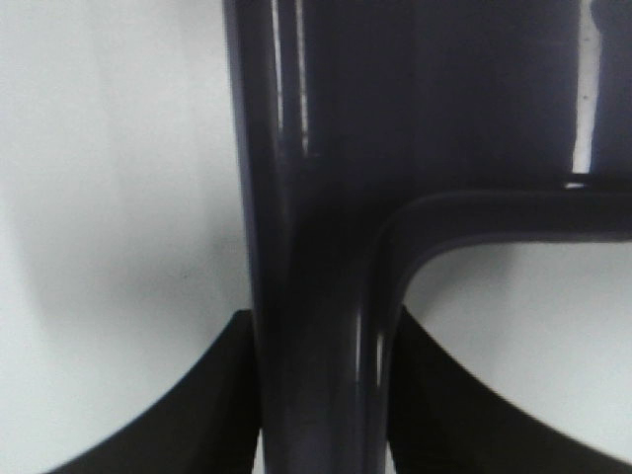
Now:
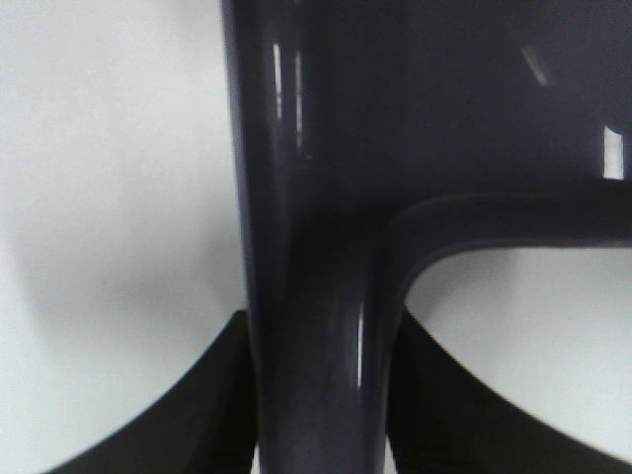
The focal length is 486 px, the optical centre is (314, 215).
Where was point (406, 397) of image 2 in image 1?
on the gripper
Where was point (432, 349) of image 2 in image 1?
on the gripper
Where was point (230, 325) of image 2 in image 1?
on the gripper
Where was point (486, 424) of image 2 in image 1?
on the gripper
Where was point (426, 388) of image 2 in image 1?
on the gripper
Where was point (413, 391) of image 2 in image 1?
on the gripper
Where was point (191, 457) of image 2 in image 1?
on the gripper
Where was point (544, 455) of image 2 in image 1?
on the gripper
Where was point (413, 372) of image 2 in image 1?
on the gripper
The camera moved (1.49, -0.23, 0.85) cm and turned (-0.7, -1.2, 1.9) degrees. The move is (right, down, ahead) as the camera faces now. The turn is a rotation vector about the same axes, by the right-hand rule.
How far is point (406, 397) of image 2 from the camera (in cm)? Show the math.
Same point in image 1: it moves with the camera, so can't triangulate
Estimated depth ≈ 9.8 cm
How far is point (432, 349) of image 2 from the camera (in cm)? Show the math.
Same point in image 1: it moves with the camera, so can't triangulate
Estimated depth ≈ 9.6 cm
